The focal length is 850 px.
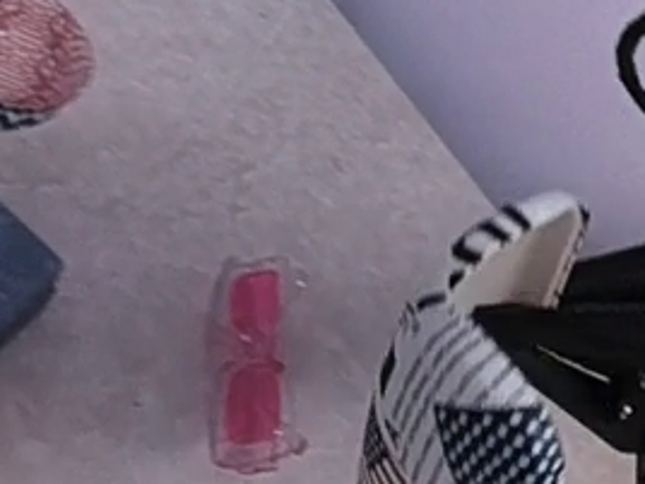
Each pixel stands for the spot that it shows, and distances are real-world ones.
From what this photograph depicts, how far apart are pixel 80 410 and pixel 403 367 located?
0.852 ft

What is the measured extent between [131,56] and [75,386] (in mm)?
293

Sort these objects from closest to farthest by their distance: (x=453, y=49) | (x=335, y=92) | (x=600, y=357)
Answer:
1. (x=600, y=357)
2. (x=335, y=92)
3. (x=453, y=49)

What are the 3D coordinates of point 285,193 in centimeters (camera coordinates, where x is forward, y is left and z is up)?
(63.3, 2.8, 3.6)

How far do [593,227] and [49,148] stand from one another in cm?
54.4

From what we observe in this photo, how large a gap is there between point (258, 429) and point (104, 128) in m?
0.235

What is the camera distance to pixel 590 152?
81.5 cm

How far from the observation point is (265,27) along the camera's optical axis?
773 millimetres

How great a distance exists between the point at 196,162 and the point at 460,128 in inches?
15.57

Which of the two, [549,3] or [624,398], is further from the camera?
[549,3]

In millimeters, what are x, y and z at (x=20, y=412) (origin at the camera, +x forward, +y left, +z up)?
(393, 148, -83)

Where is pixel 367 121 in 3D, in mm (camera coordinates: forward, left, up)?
(774, -40, 110)

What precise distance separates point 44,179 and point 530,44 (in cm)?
53.4

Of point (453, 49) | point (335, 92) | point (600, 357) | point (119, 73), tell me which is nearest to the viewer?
point (600, 357)

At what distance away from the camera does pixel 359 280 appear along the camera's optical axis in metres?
0.619

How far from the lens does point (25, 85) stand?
513mm

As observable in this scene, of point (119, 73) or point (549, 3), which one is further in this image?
point (549, 3)

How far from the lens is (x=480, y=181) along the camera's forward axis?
900mm

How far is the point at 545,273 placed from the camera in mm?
243

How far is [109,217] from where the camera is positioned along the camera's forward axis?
20.17 inches

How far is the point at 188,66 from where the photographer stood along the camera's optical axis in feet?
2.174

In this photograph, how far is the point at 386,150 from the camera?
76.0 centimetres
